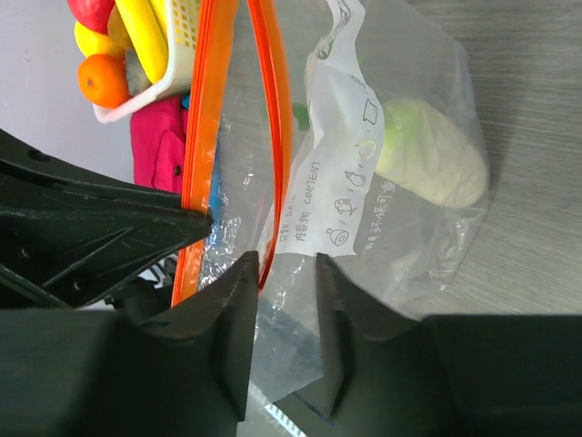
The z-distance from the camera to the spot at pixel (128,107) is 49.1 cm.
Checking the spot at pixel (164,163) against the spot at pixel (482,286), the one with less depth is the spot at pixel (482,286).
The spot at pixel (503,178) lies at roughly 28.7 cm from the camera.
Looking at the spot at pixel (72,330) and the spot at pixel (66,255), the one further back is the spot at pixel (66,255).
Measured from the camera, the spot at pixel (135,35) is 41.7 cm away.
